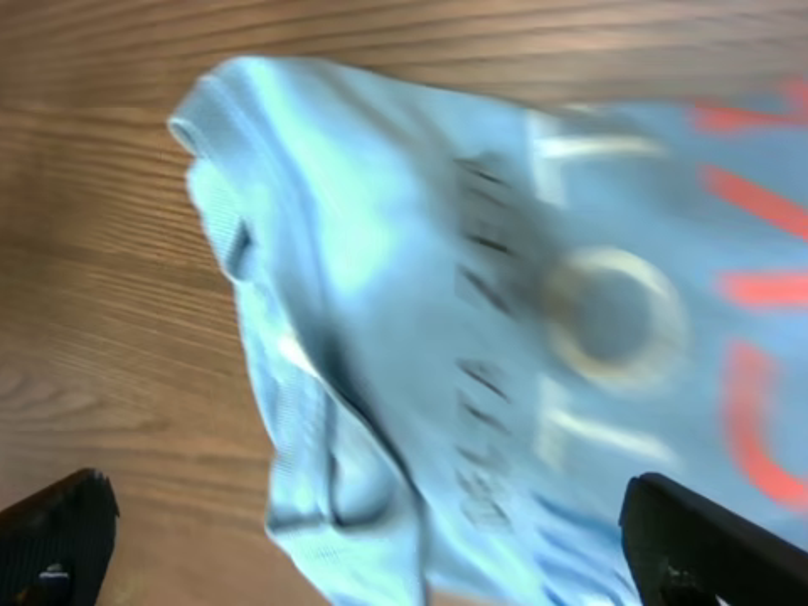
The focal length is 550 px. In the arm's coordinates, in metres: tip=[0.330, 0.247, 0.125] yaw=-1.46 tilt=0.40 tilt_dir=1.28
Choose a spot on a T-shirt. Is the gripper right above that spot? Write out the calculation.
T-shirt: at (568, 293)
Spot straight below the gripper: (490, 307)
Gap right in the picture ≈ 0.027 m
Gap up in the picture ≈ 0.007 m
Picture right, in the arm's axes = (cos(yaw), sin(yaw)) = (cos(-1.46), sin(-1.46)) = (0.111, -0.994)
Picture up, in the arm's axes = (-sin(yaw), cos(yaw)) = (0.994, 0.111)
Move = gap right × picture right + gap up × picture up = 0.027 × (0.111, -0.994) + 0.007 × (0.994, 0.111) = (0.010, -0.026) m
Goal = tip + move = (0.330, 0.247) + (0.010, -0.026) = (0.340, 0.221) m
Length of the move = √(0.010² + (-0.026)²) = 0.028 m
Lined up (within 0.02 m)? 0.028 ≥ 0.02, so no
